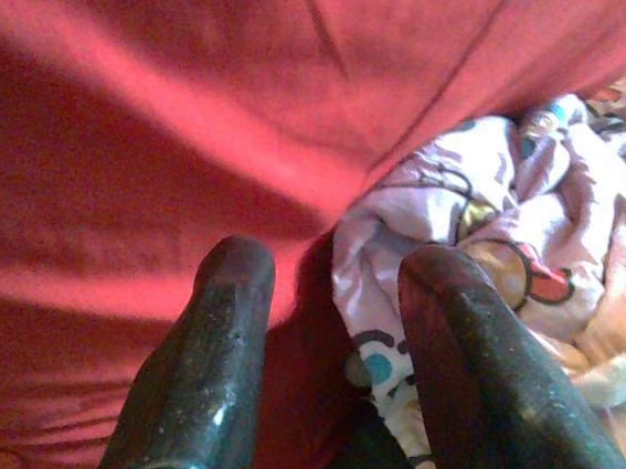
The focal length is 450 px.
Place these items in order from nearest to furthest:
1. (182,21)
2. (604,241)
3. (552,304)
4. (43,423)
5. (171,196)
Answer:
(182,21) → (171,196) → (43,423) → (552,304) → (604,241)

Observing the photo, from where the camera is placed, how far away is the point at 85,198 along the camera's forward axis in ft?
0.40

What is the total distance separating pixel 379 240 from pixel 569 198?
0.16 metres

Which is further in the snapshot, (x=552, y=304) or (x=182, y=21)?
(x=552, y=304)

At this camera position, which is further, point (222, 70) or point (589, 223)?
point (589, 223)

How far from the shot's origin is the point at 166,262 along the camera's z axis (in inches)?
6.94

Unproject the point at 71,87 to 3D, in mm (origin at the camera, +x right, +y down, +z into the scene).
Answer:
(-52, -31, 92)

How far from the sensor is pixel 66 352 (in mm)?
192

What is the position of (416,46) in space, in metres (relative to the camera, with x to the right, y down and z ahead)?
(0.039, -0.071, 0.169)

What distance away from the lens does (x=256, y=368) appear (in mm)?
67

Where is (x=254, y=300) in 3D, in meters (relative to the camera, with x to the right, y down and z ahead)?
(-0.010, 0.012, 0.076)

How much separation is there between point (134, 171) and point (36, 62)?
0.137 feet

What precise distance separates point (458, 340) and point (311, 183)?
0.15 meters

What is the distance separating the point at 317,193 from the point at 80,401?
0.603ft

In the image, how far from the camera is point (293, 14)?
112mm

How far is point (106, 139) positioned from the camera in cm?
10.8

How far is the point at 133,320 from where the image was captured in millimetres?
192

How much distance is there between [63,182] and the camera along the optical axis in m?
0.11

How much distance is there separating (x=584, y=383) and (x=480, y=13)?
0.21 metres

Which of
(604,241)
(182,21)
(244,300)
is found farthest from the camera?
(604,241)

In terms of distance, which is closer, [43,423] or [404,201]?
[43,423]

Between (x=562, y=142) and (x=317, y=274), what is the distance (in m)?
0.28

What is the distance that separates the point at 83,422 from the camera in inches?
10.89
